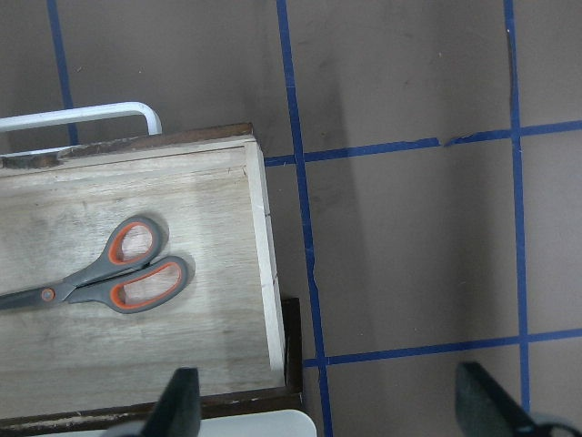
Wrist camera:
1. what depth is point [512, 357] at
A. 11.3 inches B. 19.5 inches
B
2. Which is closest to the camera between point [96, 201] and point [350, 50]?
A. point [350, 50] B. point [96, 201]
B
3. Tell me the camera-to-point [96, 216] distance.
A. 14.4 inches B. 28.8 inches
A
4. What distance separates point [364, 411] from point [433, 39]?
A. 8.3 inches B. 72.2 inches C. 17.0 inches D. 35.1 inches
C
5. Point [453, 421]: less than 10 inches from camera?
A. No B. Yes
A
